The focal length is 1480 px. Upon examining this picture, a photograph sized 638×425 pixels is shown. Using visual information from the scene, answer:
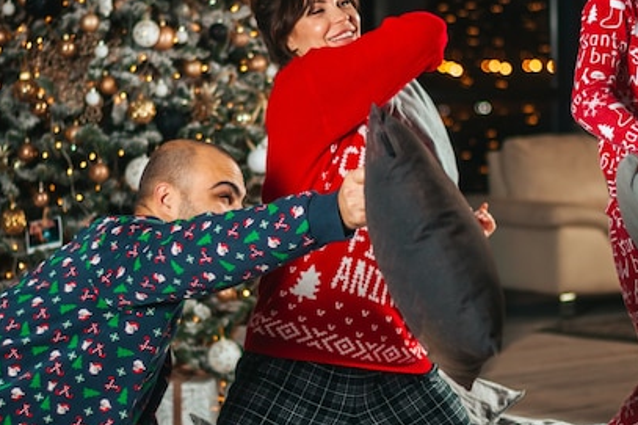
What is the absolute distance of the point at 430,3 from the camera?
9583mm

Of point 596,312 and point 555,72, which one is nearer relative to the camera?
point 596,312

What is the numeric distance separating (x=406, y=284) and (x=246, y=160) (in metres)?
2.67

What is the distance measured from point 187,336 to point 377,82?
203 cm

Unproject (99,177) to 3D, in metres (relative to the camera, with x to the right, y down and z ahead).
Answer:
(-0.68, -0.11, 4.65)

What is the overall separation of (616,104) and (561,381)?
10.6ft

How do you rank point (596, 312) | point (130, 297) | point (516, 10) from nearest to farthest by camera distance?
point (130, 297), point (596, 312), point (516, 10)

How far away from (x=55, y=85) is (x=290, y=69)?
6.47 ft

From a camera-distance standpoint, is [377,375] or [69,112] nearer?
[377,375]

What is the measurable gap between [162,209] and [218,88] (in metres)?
2.13

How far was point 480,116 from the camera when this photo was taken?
9564 mm

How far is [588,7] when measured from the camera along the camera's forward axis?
2775 mm

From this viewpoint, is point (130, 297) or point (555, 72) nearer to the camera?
point (130, 297)

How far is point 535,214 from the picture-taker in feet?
25.5

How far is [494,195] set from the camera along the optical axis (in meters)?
8.32

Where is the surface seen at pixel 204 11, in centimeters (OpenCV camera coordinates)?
(-37, -66, 489)

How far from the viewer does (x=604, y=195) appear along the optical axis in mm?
8065

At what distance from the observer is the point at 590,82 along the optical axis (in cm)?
271

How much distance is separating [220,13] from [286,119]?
1.95 meters

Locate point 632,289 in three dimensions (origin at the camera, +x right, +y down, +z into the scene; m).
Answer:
(0.59, 0.14, 2.78)

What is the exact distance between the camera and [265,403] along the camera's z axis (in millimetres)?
3061

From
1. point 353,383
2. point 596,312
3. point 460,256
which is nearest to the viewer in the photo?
point 460,256

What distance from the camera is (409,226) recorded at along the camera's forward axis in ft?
6.99
